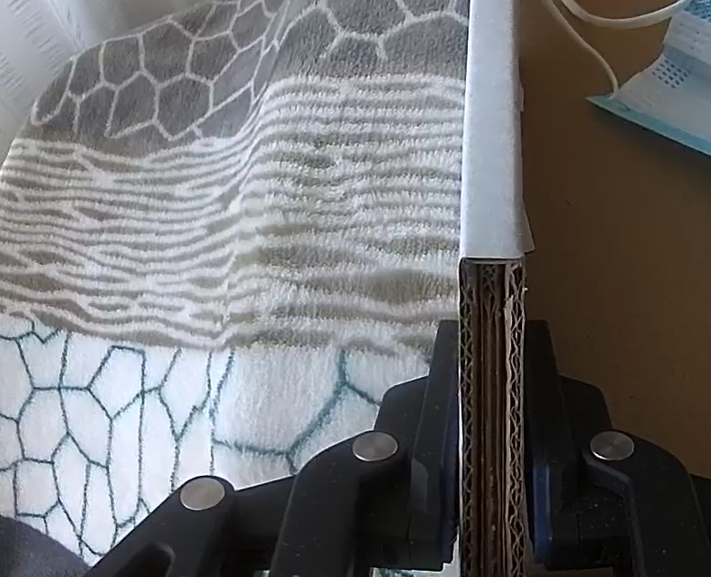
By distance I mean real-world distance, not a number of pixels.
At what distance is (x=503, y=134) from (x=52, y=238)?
0.23 m

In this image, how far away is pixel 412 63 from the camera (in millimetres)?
166

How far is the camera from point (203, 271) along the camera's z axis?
0.641 feet

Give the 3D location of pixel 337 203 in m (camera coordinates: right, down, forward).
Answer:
(-0.005, -0.023, 0.154)

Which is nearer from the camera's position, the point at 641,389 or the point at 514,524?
the point at 514,524

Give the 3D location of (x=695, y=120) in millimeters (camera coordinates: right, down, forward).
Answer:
(101, -49, 140)

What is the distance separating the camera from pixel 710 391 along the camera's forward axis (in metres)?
0.12

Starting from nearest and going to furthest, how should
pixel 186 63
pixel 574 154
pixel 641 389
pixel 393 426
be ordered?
1. pixel 393 426
2. pixel 641 389
3. pixel 574 154
4. pixel 186 63

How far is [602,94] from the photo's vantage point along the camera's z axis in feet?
0.48

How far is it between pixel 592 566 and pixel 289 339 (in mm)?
94

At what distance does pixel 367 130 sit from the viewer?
0.526ft

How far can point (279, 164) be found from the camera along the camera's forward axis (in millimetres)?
163

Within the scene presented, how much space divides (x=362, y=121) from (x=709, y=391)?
12.3 cm

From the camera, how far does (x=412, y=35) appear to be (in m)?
0.17

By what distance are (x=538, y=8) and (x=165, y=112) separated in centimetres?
17.5

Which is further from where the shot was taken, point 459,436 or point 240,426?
point 240,426

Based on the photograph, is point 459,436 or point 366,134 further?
point 366,134

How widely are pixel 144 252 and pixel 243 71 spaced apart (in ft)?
0.30

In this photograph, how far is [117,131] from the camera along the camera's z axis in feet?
0.81

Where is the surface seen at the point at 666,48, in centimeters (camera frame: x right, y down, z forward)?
(8.9, -6.9, 13.3)

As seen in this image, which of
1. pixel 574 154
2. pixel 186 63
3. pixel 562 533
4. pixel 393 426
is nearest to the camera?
pixel 562 533

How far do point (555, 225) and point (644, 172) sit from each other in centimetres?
3.2

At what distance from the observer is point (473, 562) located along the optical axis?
0.07m
